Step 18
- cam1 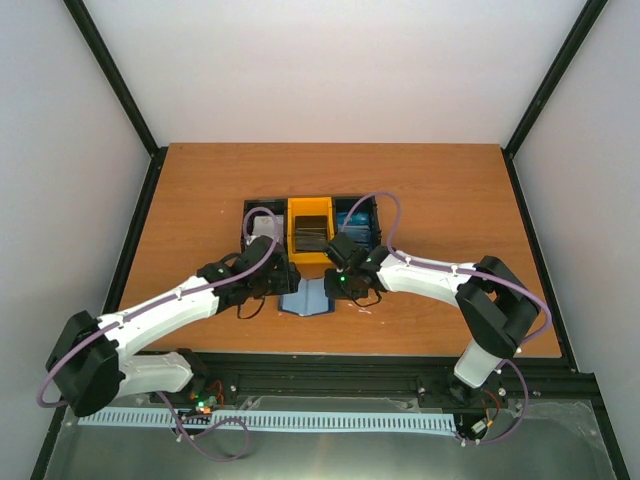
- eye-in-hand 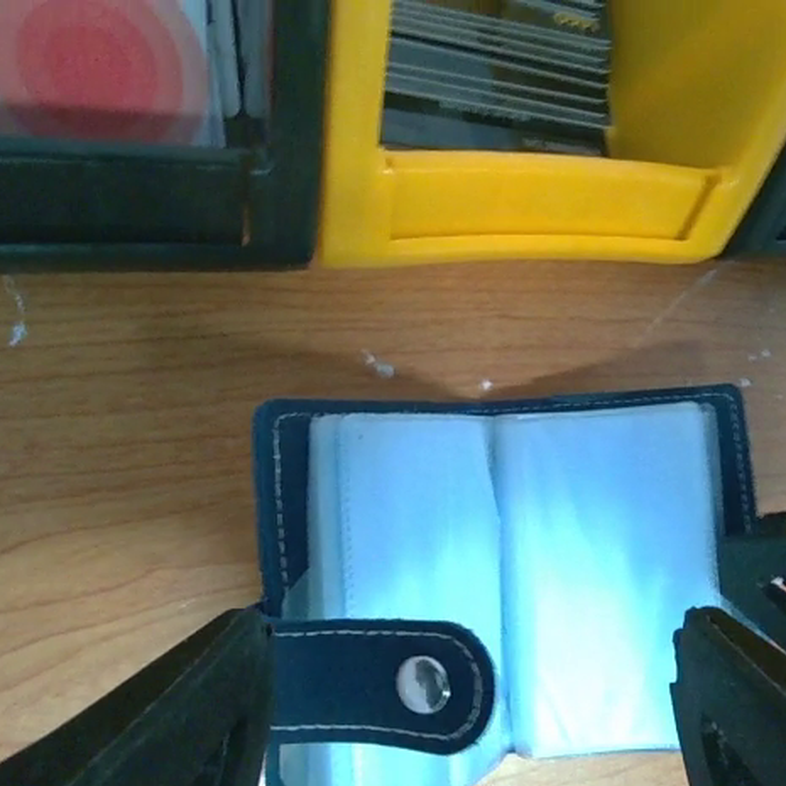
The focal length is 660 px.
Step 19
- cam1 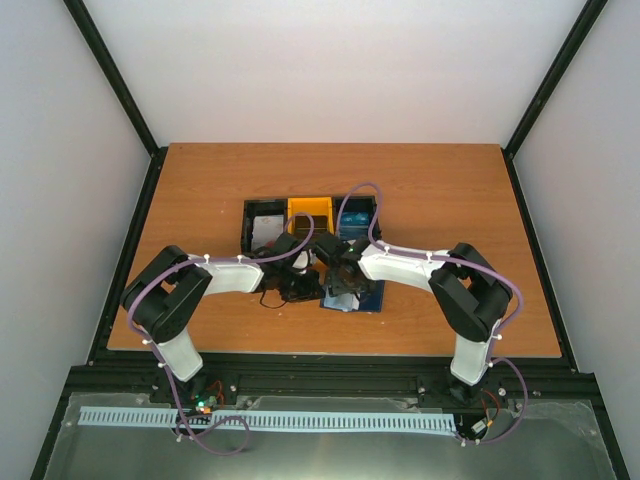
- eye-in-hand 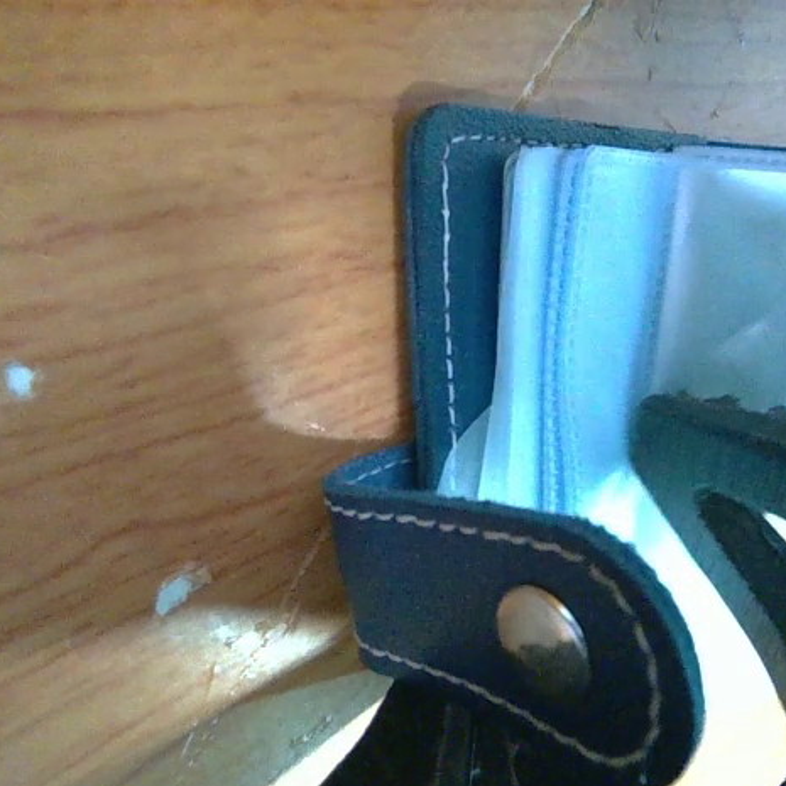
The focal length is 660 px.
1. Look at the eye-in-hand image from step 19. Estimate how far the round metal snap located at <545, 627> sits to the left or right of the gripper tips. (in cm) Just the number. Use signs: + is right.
+0.6
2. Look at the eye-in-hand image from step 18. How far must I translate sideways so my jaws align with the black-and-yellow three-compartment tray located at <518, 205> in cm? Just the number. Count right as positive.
+1.2
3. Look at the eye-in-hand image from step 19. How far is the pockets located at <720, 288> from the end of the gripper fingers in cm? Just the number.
6.4
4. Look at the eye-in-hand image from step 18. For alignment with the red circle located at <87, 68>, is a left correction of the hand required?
yes
